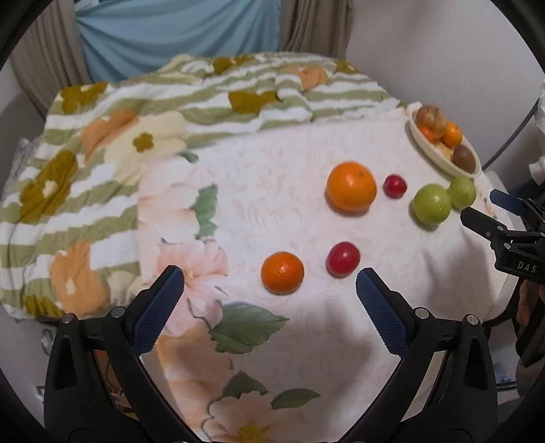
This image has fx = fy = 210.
I need the actual distance from the surface at column 112, row 109 to the surface at column 130, row 173, not the on-screen one. A rough figure will do. Reply in plain English. The straight-line distance between the surface at column 112, row 109 and the surface at column 130, row 173 is 31 cm.
Of the two, the surface at column 162, row 211 and the surface at column 359, row 141, which is closest to the camera? Reply in plain English. Comparing the surface at column 162, row 211 and the surface at column 359, row 141, the smaller distance from the camera belongs to the surface at column 162, row 211.
Range to the surface at column 130, row 173? A rough figure will do. Reply in plain English. The distance between the camera and the surface at column 130, row 173 comes out to 48 cm.
Taking the surface at column 358, row 261 as the closer one, how much farther is the surface at column 112, row 109? A rough figure will do. Reply in plain English. Depth-wise, the surface at column 112, row 109 exceeds the surface at column 358, row 261 by 34 cm.
